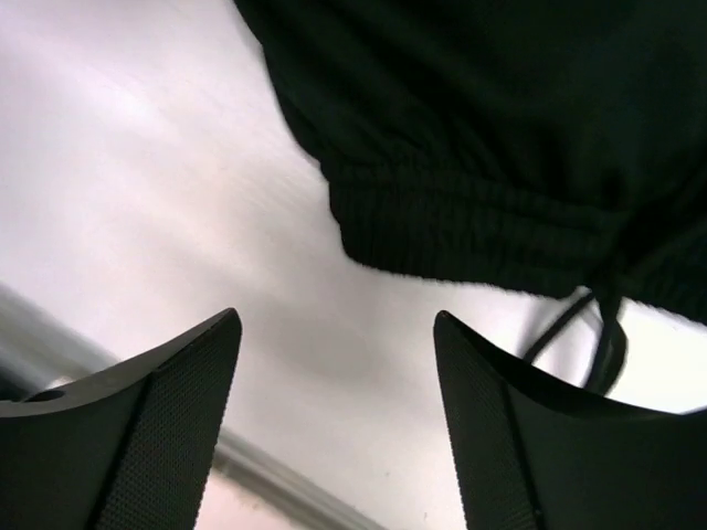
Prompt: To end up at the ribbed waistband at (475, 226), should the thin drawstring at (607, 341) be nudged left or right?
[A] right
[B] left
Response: B

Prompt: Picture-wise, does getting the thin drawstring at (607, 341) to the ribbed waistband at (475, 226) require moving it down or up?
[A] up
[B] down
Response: A

